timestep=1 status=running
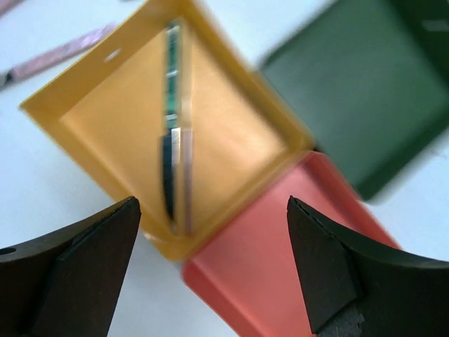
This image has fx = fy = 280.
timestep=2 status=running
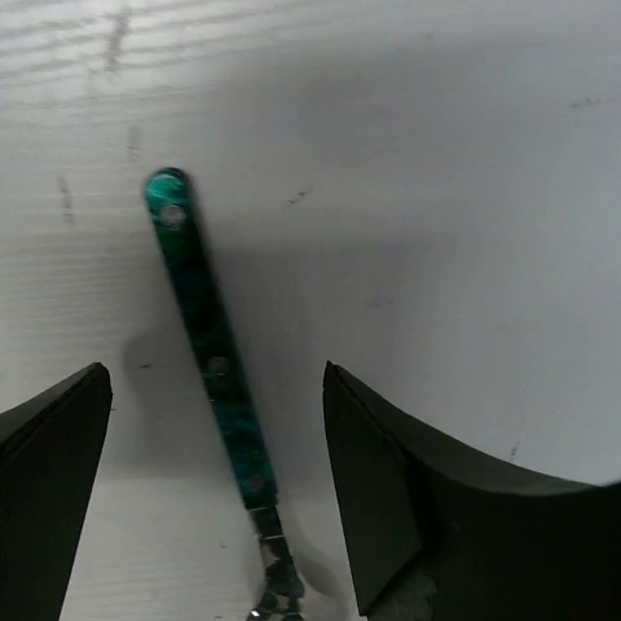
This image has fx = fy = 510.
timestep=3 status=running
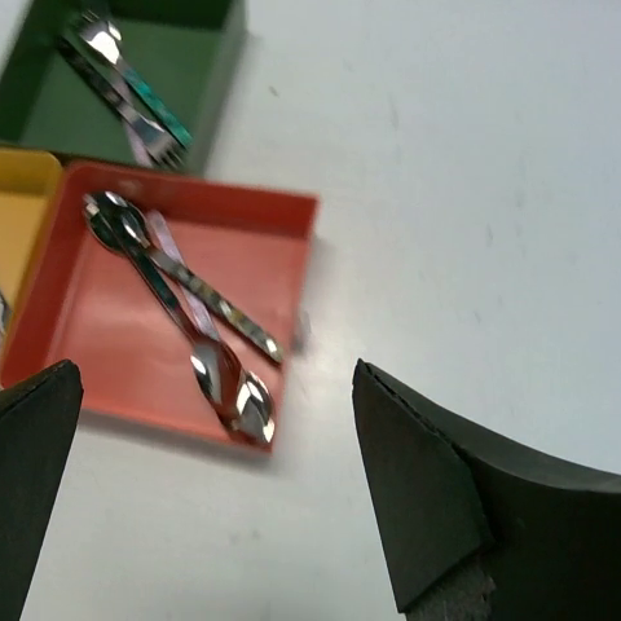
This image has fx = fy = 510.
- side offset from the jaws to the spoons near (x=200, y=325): Left: 24mm
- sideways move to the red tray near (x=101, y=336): Left: 105mm
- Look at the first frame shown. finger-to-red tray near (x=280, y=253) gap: 216mm
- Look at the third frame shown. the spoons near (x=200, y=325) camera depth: 402mm
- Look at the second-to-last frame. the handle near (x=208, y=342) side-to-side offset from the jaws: Left: 2mm
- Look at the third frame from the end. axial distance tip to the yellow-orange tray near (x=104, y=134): 144mm
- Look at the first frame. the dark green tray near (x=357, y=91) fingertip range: 272mm
